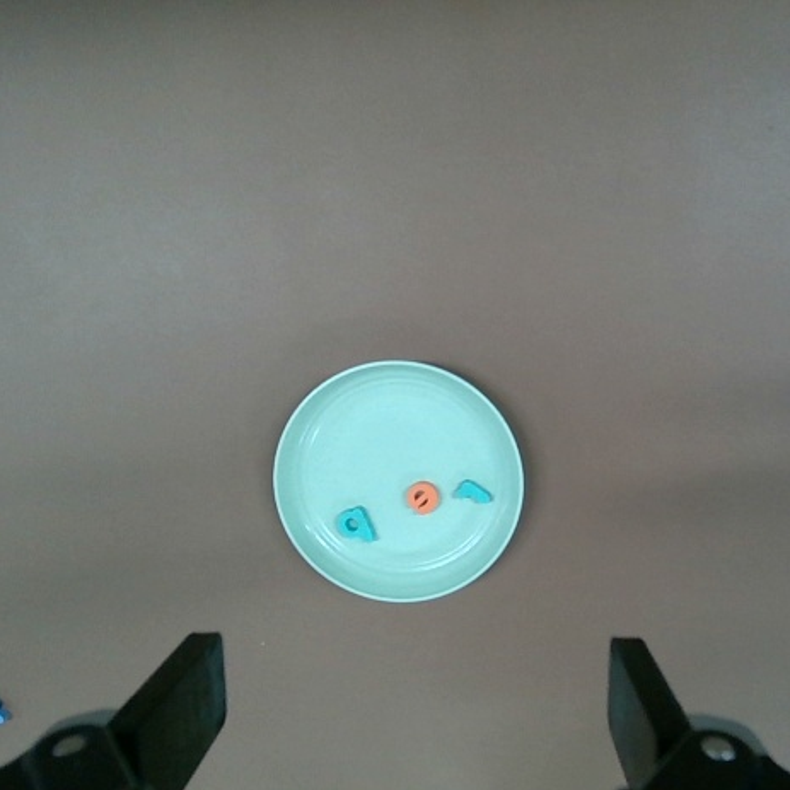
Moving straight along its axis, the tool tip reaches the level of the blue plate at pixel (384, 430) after 37.2 cm.
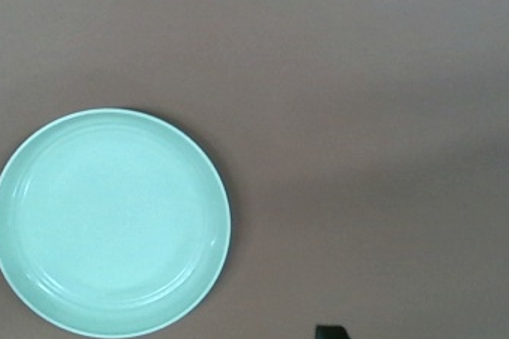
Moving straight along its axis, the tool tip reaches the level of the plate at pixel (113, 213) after 32.9 cm.
